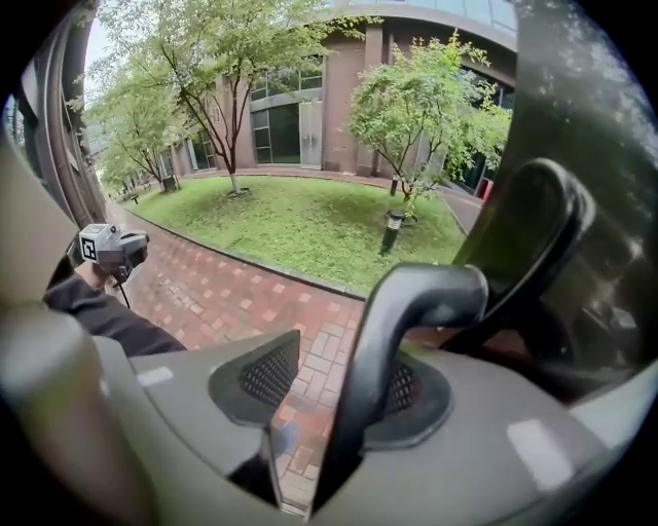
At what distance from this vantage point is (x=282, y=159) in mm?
5871

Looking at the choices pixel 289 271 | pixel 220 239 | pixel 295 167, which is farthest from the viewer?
pixel 295 167

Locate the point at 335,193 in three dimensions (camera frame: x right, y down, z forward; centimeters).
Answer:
(12.0, -150.4, 344.4)

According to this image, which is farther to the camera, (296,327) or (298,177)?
(298,177)

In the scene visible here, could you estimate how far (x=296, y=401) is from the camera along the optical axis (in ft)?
2.616

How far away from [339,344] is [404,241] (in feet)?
5.383

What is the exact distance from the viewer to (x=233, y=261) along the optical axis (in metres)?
1.748

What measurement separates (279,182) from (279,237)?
2.927 m

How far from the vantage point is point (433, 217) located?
2738 millimetres

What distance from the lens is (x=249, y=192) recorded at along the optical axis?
351.6 centimetres

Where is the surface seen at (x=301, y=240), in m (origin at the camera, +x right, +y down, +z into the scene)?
(-0.382, -0.231, 2.030)

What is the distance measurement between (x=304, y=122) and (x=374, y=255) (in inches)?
235.94

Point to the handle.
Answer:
(412, 299)

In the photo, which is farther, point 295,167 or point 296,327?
point 295,167

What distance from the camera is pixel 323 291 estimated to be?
1.479m

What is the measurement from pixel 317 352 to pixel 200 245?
2.277 meters

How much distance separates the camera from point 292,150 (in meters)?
5.502

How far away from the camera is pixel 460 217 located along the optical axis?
288.8cm
